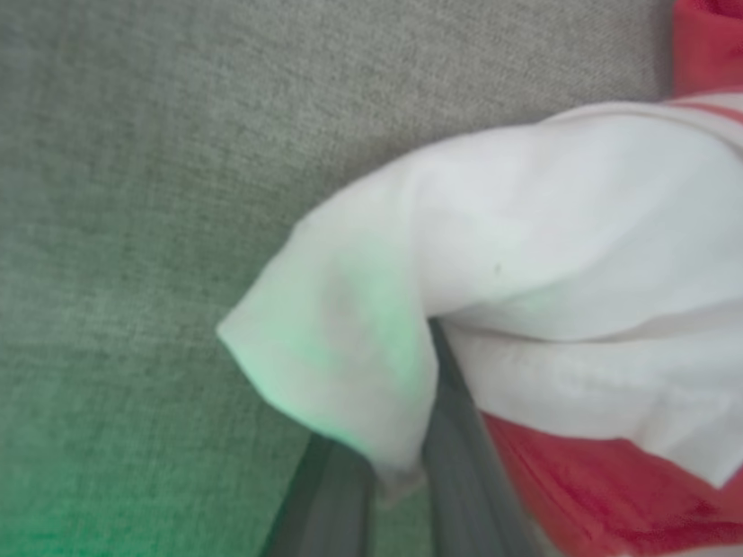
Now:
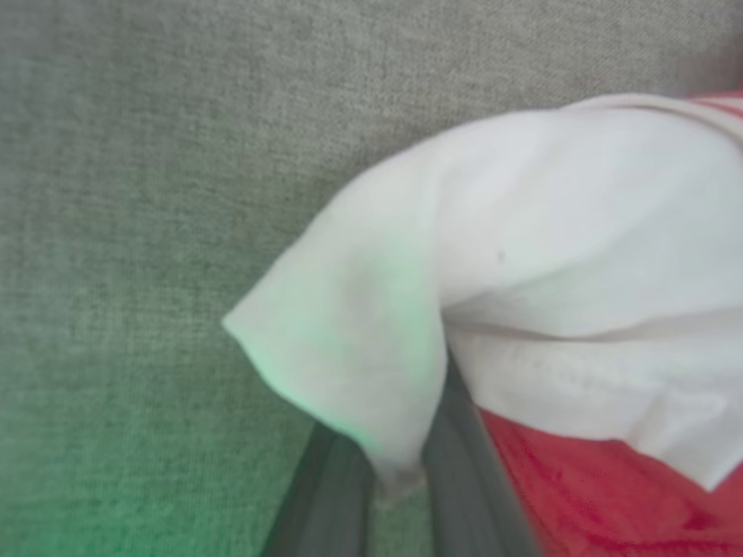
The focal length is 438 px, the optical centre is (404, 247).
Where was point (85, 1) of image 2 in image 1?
out of view
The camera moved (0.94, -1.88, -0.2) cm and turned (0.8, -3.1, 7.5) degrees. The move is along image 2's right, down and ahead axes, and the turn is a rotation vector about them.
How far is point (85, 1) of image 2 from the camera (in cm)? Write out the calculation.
Same point in image 1: out of view, so can't triangulate
Depth ≈ 6.8 cm
